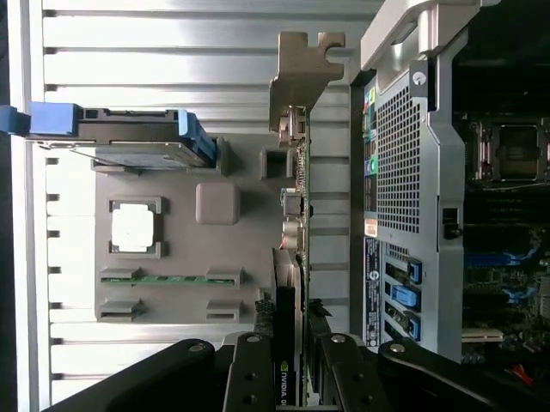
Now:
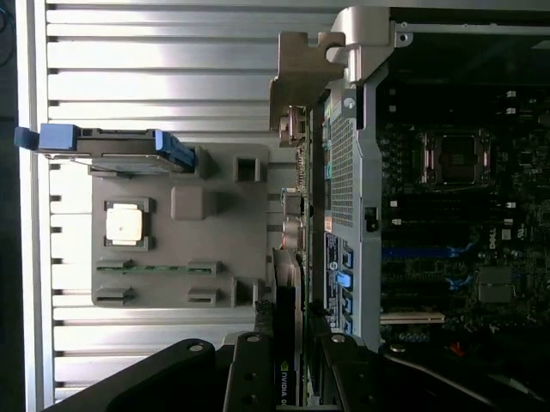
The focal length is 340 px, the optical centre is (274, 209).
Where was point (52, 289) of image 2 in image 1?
[49, 302]
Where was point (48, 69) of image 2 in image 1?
[44, 48]
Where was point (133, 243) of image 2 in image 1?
[143, 249]
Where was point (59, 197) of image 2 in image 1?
[57, 196]
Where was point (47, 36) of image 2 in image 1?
[43, 10]
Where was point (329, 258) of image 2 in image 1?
[369, 267]
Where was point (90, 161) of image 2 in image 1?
[94, 152]
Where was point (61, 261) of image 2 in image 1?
[59, 270]
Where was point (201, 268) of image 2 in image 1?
[223, 278]
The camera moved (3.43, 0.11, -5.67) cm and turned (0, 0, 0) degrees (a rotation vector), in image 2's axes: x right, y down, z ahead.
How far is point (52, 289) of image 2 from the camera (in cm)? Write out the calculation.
Same point in image 1: (49, 302)
Lens distortion: small
Without the rotation = (49, 302) rotated by (0, 0, 0) degrees = (49, 302)
Shift in y = 302 - 289 = 13 px
Pixels from centre = 302 - 209 = 93 px
Depth = (focal length × move down - pixels from centre × move ahead) / shift = (340 × 0.11 - 93 × (-5.67)) / 13 = (37.4 - (-527.31)) / 13 = 564.71 / 13 = 43.4 cm
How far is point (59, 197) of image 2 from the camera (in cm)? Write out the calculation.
Same point in image 1: (57, 196)
Lens distortion: small
Without the rotation = (57, 196) rotated by (0, 0, 0) degrees = (57, 196)
Shift in x = 57 - 59 = -2 px, too small to triangulate
Depth by eye ≈ 43.1 cm
